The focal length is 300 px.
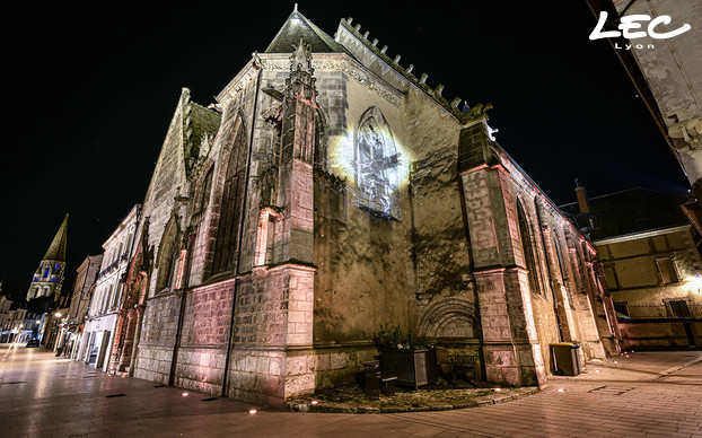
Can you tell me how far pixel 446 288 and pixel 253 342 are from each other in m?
5.99

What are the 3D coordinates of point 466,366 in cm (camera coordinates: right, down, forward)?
(308, 393, 807)

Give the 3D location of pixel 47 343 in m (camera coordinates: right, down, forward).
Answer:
(-44.61, 18.36, 44.56)

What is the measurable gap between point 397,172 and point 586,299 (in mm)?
12762

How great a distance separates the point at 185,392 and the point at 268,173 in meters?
7.13

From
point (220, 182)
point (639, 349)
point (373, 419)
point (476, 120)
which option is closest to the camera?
point (373, 419)

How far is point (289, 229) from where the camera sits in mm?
7504

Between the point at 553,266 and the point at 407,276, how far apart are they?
6.99m

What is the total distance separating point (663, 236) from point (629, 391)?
966 inches

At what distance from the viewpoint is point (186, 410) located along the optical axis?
666cm

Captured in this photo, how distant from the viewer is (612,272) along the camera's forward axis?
84.3ft

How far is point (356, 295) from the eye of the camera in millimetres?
8820

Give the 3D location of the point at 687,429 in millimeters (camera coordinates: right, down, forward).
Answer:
(4613, 2882, 4145)

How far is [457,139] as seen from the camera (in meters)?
10.8

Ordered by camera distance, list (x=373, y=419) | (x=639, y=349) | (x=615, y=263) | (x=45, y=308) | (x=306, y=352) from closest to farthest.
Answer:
(x=373, y=419), (x=306, y=352), (x=639, y=349), (x=615, y=263), (x=45, y=308)

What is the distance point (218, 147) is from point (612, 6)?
43.2 ft

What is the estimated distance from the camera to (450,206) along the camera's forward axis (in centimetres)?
1036

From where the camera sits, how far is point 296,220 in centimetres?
765

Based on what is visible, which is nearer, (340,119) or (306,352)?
(306,352)

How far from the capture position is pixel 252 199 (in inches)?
380

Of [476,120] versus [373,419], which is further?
[476,120]

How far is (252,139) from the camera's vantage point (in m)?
10.8

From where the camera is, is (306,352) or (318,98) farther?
(318,98)
